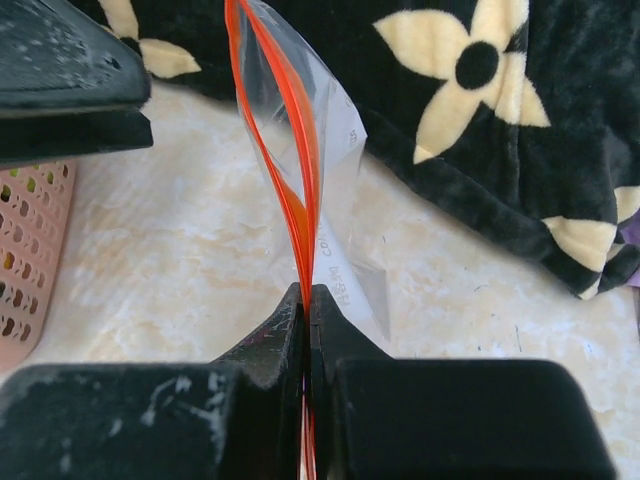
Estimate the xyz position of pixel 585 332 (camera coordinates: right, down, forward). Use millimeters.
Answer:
(246, 83, 359)

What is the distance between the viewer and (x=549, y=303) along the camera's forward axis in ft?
1.210

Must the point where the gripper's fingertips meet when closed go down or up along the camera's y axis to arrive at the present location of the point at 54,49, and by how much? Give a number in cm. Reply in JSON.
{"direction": "up", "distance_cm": 6.5}

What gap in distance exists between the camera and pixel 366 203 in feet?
1.327

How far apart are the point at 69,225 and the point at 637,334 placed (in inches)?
21.68

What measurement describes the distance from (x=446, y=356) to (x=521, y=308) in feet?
0.292

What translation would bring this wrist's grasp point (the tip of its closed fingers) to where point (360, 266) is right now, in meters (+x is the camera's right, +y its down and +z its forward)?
(0.042, 0.002, 0.226)

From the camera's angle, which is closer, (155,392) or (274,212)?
(155,392)

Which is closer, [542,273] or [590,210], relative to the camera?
[590,210]

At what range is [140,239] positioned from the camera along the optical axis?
14.89 inches

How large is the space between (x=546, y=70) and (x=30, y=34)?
1.036 ft

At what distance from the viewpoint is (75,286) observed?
0.357 m

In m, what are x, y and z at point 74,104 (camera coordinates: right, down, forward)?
(-0.059, -0.033, 0.092)

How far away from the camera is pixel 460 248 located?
38.8 cm

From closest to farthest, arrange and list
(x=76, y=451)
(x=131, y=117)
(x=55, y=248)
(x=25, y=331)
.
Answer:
(x=76, y=451), (x=131, y=117), (x=25, y=331), (x=55, y=248)

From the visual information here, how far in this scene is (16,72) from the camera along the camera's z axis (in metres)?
0.087

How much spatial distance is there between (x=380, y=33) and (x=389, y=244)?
0.186 m

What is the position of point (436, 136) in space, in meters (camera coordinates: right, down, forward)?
(0.101, -0.092, 0.338)

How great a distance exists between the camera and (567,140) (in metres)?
0.294

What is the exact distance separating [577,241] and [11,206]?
0.448m

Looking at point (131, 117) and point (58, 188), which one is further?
point (58, 188)

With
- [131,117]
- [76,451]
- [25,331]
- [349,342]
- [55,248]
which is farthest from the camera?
[55,248]

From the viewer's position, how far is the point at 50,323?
1.121ft

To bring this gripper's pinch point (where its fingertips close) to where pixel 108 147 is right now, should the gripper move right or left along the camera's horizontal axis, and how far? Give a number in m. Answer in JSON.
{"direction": "left", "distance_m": 0.086}

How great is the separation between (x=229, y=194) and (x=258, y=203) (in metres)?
0.032

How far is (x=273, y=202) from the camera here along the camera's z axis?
1.314 ft

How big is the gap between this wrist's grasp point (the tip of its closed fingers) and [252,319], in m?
0.216
